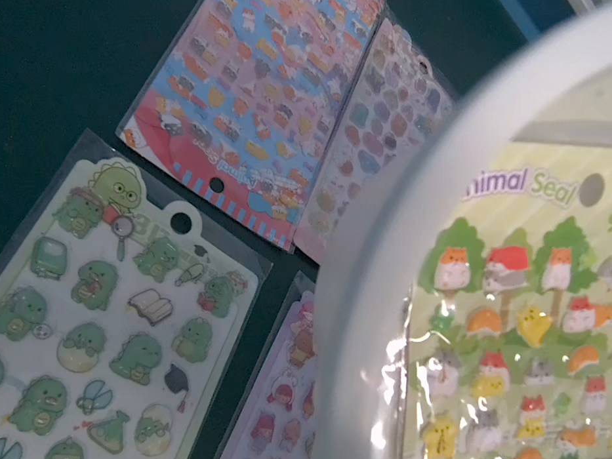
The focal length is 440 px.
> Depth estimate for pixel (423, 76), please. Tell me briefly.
It's roughly 33.3 cm from the lens.
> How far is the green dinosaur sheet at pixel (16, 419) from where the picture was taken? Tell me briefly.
Its depth is about 15.9 cm.
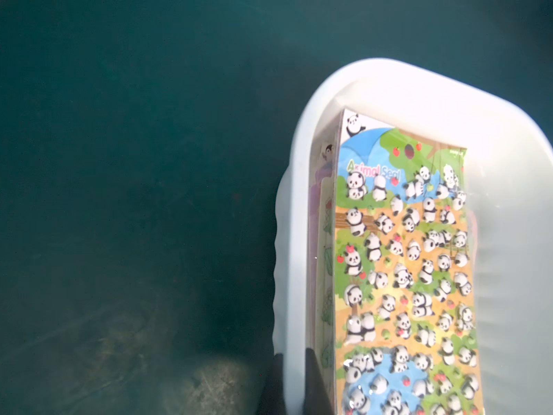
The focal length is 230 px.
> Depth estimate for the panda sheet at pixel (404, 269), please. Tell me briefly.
It's roughly 12.5 cm from the lens.
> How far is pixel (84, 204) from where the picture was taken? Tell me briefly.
Its depth is about 12.0 cm.
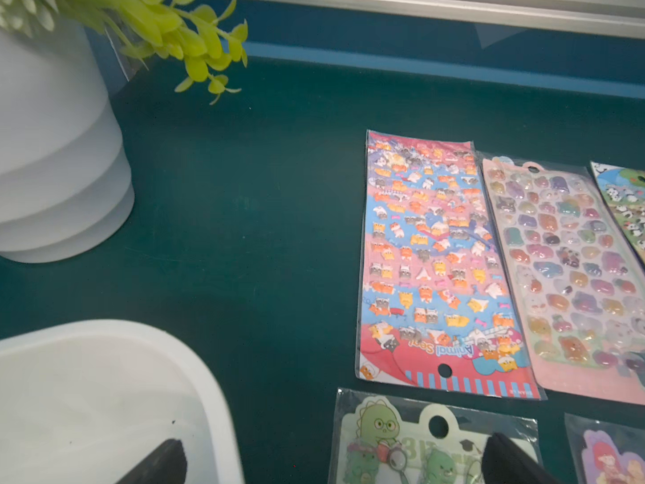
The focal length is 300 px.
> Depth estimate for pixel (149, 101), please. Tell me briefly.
It's roughly 30.3 cm from the lens.
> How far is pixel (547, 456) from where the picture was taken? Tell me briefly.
Its depth is about 13.0 cm.
